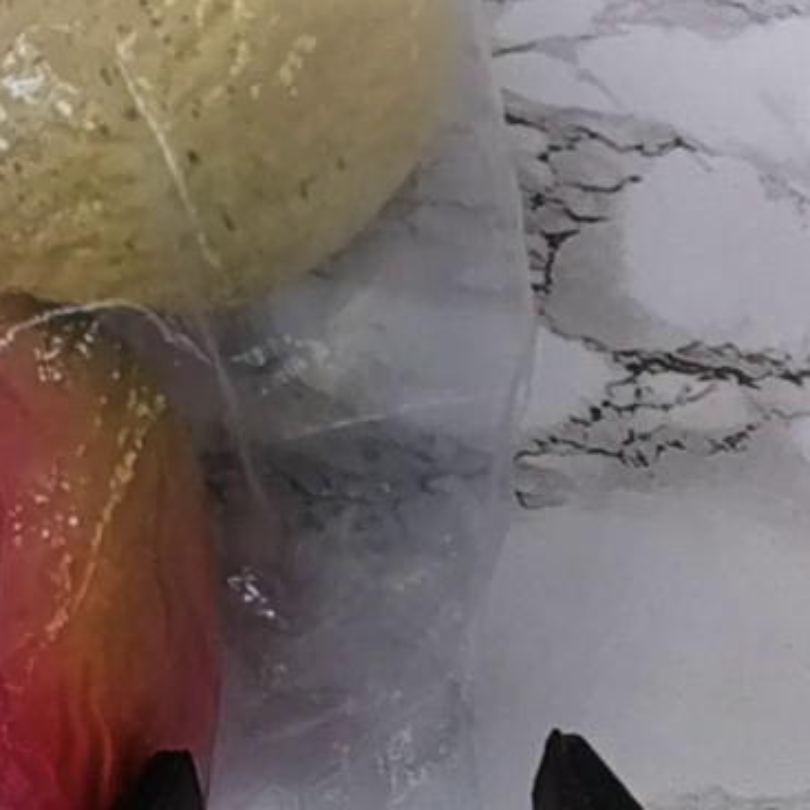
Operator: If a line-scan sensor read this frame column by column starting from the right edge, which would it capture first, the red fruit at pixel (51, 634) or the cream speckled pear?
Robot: the cream speckled pear
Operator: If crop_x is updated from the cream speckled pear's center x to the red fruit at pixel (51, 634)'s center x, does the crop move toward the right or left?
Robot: left
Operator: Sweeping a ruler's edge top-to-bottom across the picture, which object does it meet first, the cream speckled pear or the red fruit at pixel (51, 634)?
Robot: the cream speckled pear
